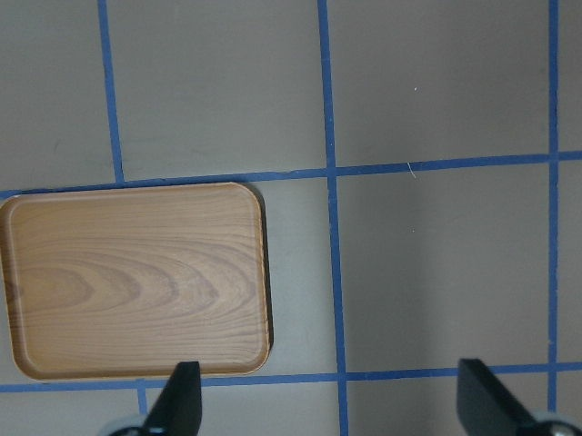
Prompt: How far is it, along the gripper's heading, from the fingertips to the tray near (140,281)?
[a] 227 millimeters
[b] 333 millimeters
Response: [b]

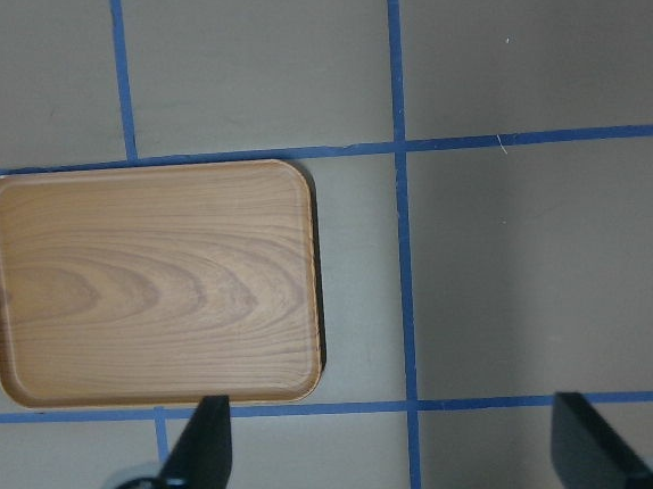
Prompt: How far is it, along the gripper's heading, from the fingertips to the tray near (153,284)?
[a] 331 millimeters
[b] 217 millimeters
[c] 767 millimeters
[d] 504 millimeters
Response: [a]

